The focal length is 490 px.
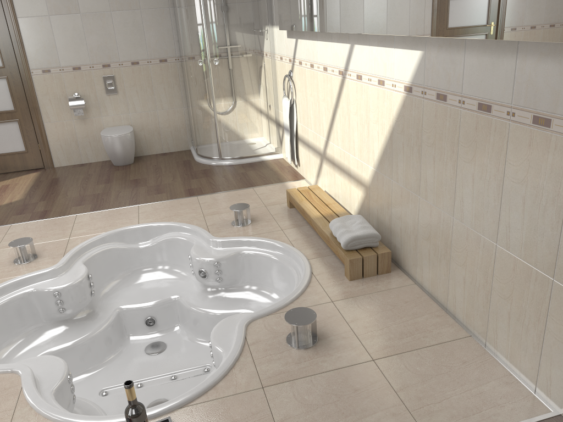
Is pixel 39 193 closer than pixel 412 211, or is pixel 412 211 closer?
pixel 412 211

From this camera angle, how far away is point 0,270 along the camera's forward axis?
3.19 meters

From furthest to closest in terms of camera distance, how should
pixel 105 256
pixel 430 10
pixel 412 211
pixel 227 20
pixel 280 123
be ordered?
pixel 280 123
pixel 227 20
pixel 105 256
pixel 412 211
pixel 430 10

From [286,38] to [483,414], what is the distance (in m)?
3.52

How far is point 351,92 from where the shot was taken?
317 centimetres

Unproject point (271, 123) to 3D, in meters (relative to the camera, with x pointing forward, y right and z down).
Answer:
(5.09, -0.10, -0.91)

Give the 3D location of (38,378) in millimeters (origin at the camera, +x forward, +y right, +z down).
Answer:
(2250, -1120, 772)

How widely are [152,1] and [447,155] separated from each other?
4136 mm

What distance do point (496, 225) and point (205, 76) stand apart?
3.57 meters

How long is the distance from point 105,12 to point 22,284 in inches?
129

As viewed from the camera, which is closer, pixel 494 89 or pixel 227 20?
pixel 494 89

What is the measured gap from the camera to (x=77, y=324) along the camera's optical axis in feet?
10.5

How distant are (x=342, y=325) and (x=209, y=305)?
1252mm

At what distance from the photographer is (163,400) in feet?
9.43

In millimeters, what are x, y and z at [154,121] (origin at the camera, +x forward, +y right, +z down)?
(5609, -1464, -1028)

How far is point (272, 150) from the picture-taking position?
5190 mm

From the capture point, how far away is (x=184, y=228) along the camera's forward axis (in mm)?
3639

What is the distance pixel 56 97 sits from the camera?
525cm

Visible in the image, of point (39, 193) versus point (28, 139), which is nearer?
point (39, 193)

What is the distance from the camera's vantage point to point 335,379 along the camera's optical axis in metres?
2.04

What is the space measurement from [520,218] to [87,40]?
15.7ft

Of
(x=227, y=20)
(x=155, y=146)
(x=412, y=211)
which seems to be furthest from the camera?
(x=155, y=146)

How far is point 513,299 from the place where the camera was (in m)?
1.95
